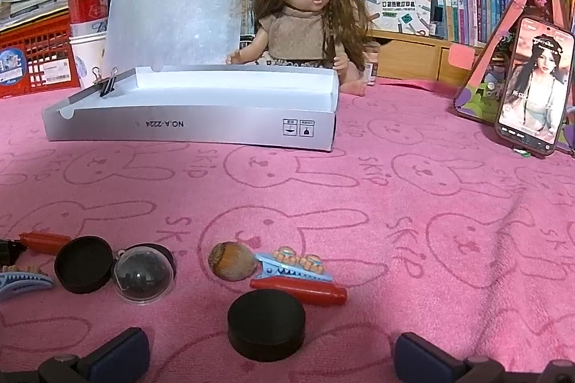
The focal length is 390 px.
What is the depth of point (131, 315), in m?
0.17
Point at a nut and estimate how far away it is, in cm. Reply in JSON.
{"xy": [233, 261], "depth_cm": 18.6}
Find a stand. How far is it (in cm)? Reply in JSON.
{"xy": [481, 98], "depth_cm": 44.0}
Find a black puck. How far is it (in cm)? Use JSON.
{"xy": [267, 331], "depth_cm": 15.4}
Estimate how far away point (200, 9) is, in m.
0.54
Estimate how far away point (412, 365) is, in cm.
12.0
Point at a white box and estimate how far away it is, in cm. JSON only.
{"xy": [197, 125], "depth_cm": 32.9}
